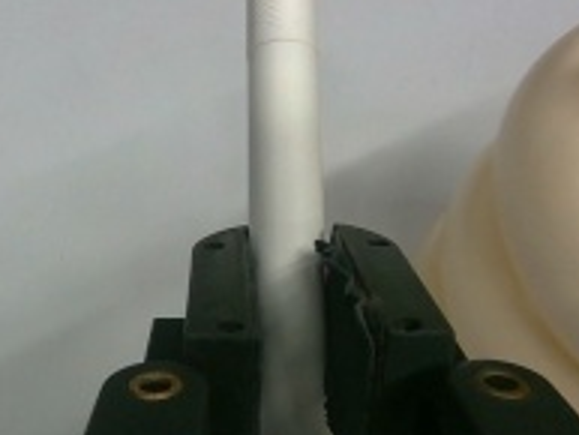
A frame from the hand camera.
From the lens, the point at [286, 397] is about 10 centimetres away.
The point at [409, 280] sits 9 centimetres from the camera.
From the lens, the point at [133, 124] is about 23 centimetres away.
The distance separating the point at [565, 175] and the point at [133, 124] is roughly 15 centimetres.
